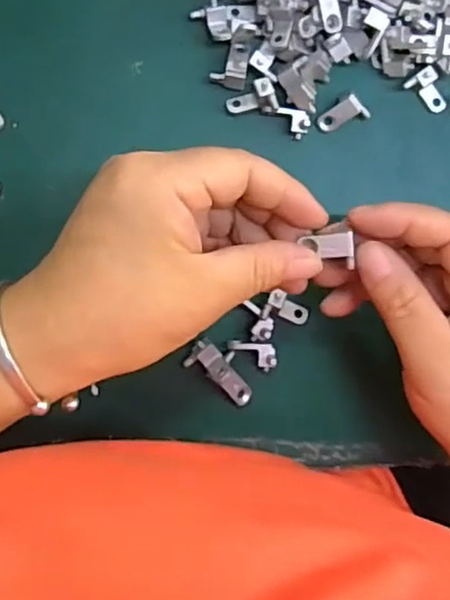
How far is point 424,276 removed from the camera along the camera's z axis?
0.275 metres

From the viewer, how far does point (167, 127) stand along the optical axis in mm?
308

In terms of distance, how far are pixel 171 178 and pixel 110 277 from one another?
0.038m

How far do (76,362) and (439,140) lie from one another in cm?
21.4

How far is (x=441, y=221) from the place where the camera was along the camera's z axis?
0.806 ft

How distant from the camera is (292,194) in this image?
23.8 centimetres

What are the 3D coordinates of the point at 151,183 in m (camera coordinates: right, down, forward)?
(-0.024, -0.040, 0.210)

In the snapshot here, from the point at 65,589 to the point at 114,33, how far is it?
23.5 cm

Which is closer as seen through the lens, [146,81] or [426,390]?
[426,390]

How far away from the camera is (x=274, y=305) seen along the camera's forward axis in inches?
12.18

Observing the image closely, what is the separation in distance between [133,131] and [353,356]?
15.9 cm

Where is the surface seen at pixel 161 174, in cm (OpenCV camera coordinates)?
(-2.1, -4.3, 21.1)

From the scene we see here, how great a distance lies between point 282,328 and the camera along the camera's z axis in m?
0.317

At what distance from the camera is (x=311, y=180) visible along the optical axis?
31.6 centimetres

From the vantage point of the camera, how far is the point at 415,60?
30.3cm

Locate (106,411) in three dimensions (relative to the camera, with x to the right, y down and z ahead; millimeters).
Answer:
(-56, 51, 320)

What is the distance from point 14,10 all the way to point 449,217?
0.225m

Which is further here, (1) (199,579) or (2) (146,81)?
(2) (146,81)

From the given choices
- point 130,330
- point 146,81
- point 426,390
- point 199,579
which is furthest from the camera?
point 146,81

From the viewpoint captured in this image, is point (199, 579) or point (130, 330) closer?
point (199, 579)

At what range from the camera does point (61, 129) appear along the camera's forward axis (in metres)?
0.306

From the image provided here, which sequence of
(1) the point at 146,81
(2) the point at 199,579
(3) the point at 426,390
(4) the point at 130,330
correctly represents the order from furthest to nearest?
(1) the point at 146,81 > (3) the point at 426,390 > (4) the point at 130,330 > (2) the point at 199,579

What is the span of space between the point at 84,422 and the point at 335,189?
6.54 inches
